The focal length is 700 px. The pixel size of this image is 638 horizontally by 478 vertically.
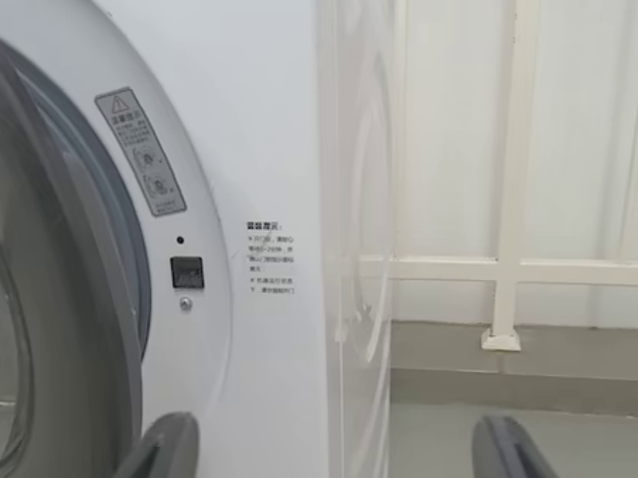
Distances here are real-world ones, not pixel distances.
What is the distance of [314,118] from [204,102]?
0.067m

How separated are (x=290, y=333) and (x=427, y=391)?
895 millimetres

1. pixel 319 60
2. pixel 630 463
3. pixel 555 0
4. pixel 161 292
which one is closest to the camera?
pixel 319 60

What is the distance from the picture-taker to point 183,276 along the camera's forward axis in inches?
18.91

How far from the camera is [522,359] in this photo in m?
1.308

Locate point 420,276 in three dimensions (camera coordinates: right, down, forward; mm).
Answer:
(198, 75, 1394)

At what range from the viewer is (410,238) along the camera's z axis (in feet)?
4.714

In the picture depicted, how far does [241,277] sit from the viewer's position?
1.486 feet

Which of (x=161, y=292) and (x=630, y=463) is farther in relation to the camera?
(x=630, y=463)

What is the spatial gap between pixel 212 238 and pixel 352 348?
0.161 m

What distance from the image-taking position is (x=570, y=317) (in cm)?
146.0

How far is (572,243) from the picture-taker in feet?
4.660

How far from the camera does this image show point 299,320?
45.2cm

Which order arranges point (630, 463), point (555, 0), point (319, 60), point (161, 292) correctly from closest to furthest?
1. point (319, 60)
2. point (161, 292)
3. point (630, 463)
4. point (555, 0)

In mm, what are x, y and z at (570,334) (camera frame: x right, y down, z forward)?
(511, 194, 1416)

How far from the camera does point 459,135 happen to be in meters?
1.391

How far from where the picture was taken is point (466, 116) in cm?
138.3

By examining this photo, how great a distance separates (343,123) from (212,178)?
0.096 meters

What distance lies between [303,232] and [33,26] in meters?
0.213

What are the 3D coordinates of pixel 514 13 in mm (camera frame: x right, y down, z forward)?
(342, -391, 1332)

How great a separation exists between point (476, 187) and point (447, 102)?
0.548ft

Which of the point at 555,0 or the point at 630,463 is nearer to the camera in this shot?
the point at 630,463
